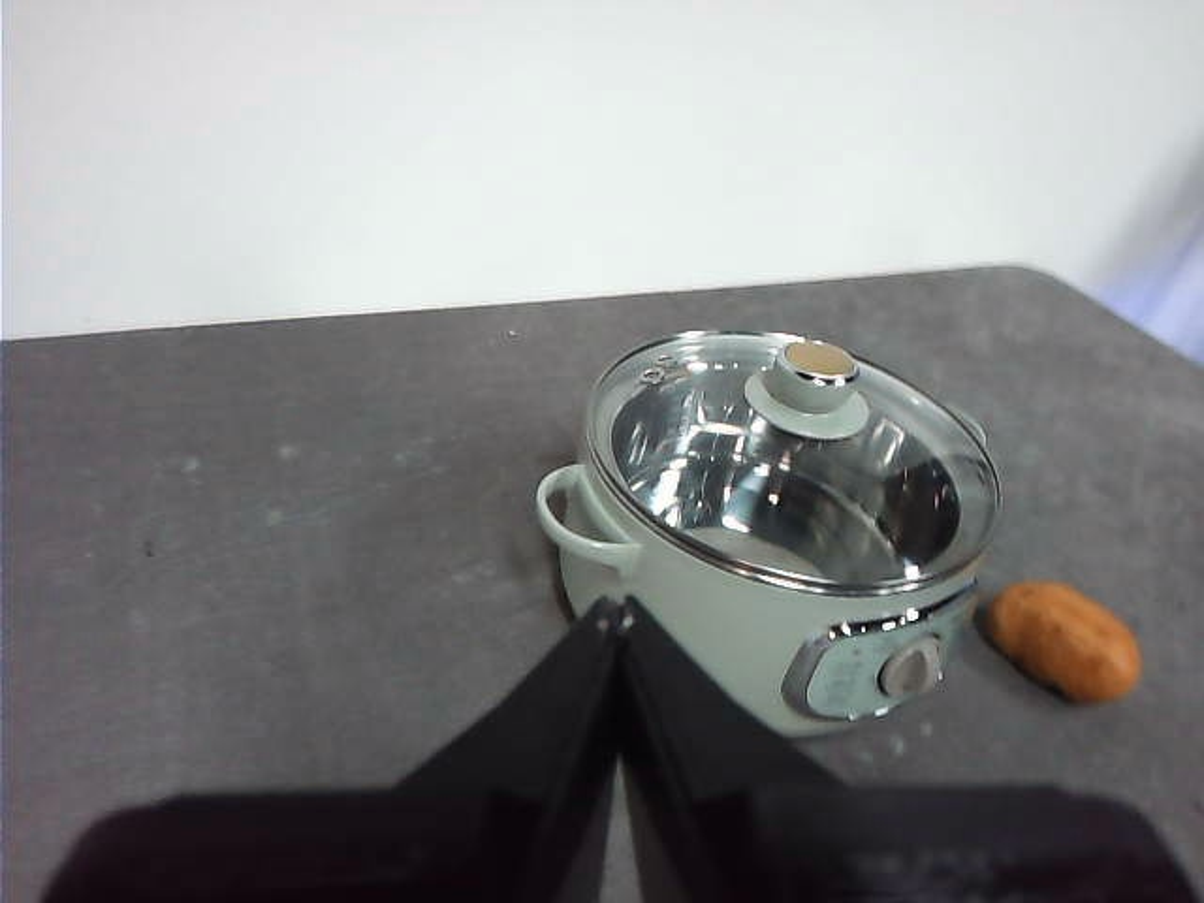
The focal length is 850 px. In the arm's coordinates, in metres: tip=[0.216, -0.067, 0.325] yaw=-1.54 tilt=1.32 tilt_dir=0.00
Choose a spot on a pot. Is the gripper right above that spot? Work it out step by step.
Pot: at (753, 602)
Spot straight below the gripper: below the image
Gap right in the image ≈ 0.089 m
Gap up in the image ≈ 0.201 m
Image right, in the arm's axes = (cos(yaw), sin(yaw)) = (cos(-1.54), sin(-1.54)) = (0.031, -1.000)
Image up, in the arm's axes = (-sin(yaw), cos(yaw)) = (1.000, 0.031)
Move = gap right × image right + gap up × image up = 0.089 × (0.031, -1.000) + 0.201 × (1.000, 0.031) = (0.204, -0.083) m
Target = tip + move = (0.216, -0.067) + (0.204, -0.083) = (0.420, -0.150) m
Length of the move = √(0.204² + (-0.083)²) = 0.220 m
Lined up (within 0.02 m)? 0.220 ≥ 0.02, so no
